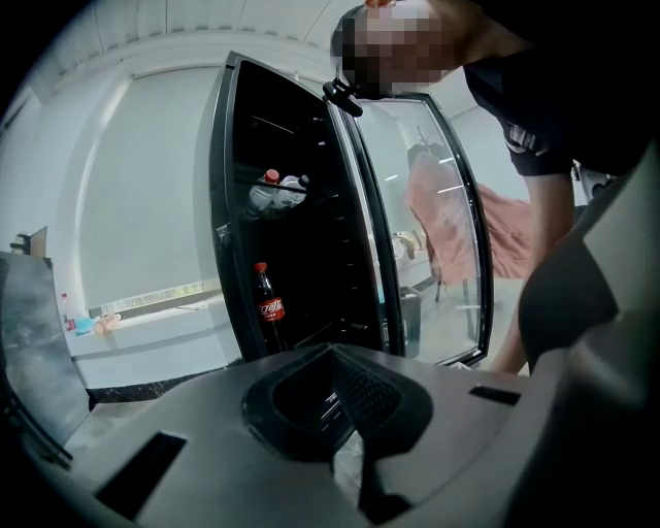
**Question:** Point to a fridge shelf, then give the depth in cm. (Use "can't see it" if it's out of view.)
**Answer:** (294, 190), 40.3 centimetres

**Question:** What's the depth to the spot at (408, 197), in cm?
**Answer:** 51.6

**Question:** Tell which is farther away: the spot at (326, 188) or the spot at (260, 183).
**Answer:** spot at (326, 188)

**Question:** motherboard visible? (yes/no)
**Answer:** No.

